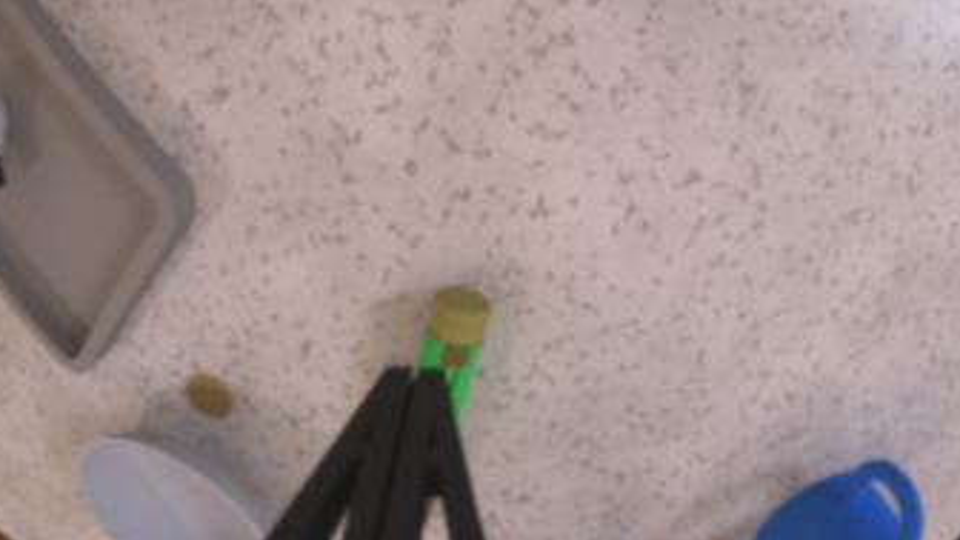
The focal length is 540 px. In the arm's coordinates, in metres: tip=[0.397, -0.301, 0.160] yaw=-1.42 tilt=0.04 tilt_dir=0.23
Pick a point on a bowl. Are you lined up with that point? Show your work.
Bowl: pixel (170, 510)
Where the gripper would land: (452, 216)
Offset right in the image ~ -0.143 m
Offset up in the image ~ -0.154 m
Image right, in the arm's axes = (cos(yaw), sin(yaw)) = (cos(-1.42), sin(-1.42)) = (0.150, -0.989)
Image up, in the arm's axes = (-sin(yaw), cos(yaw)) = (0.989, 0.150)
Move = offset right * image right + offset up * image up = -0.143 * (0.150, -0.989) + (-0.154) * (0.989, 0.150) = (-0.174, 0.118) m
Goal = tip + move = (0.397, -0.301) + (-0.174, 0.118) = (0.223, -0.183) m
Length of the move = sqrt((-0.174)**2 + 0.118**2) = 0.210 m
Lined up (within 0.02 m)? 0.210 >= 0.02, so no
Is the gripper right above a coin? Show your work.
Coin: pixel (210, 395)
Where the gripper would land: (452, 216)
Offset right in the image ~ -0.099 m
Offset up in the image ~ -0.077 m
Image right, in the arm's axes = (cos(yaw), sin(yaw)) = (cos(-1.42), sin(-1.42)) = (0.150, -0.989)
Image up, in the arm's axes = (-sin(yaw), cos(yaw)) = (0.989, 0.150)
Move = offset right * image right + offset up * image up = -0.099 * (0.150, -0.989) + (-0.077) * (0.989, 0.150) = (-0.091, 0.086) m
Goal = tip + move = (0.397, -0.301) + (-0.091, 0.086) = (0.306, -0.215) m
Length of the move = sqrt((-0.091)**2 + 0.086**2) = 0.125 m
Lined up (within 0.02 m)? 0.125 >= 0.02, so no
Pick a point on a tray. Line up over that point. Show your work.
Tray: pixel (50, 167)
Where the gripper would land: (452, 216)
Offset right in the image ~ -0.161 m
Offset up in the image ~ 0.016 m
Image right, in the arm's axes = (cos(yaw), sin(yaw)) = (cos(-1.42), sin(-1.42)) = (0.150, -0.989)
Image up, in the arm's axes = (-sin(yaw), cos(yaw)) = (0.989, 0.150)
Move = offset right * image right + offset up * image up = -0.161 * (0.150, -0.989) + 0.016 * (0.989, 0.150) = (-0.008, 0.162) m
Goal = tip + move = (0.397, -0.301) + (-0.008, 0.162) = (0.389, -0.139) m
Length of the move = sqrt((-0.008)**2 + 0.162**2) = 0.162 m
Lined up before moving (within 0.02 m)? 0.162 >= 0.02, so no
